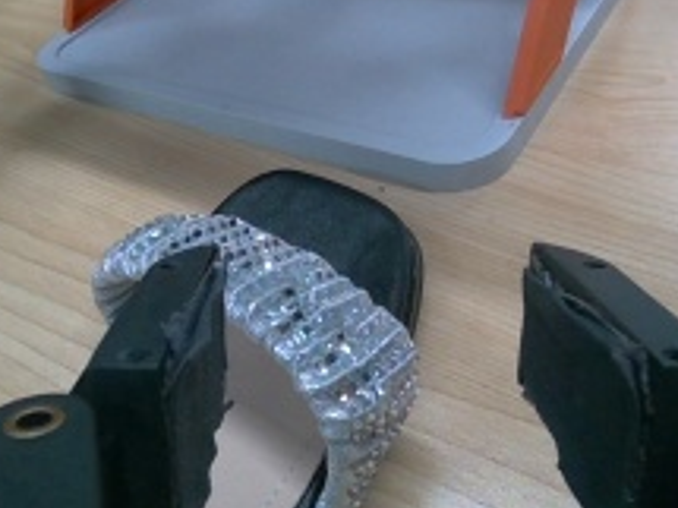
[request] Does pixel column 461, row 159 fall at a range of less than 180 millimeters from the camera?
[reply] No.
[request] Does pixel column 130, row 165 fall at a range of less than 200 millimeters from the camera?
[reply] No.
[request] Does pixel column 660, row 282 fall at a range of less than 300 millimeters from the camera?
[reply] Yes.
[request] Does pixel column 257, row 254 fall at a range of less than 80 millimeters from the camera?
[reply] No.
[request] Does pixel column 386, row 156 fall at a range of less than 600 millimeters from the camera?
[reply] Yes.
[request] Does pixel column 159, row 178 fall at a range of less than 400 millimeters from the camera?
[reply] Yes.
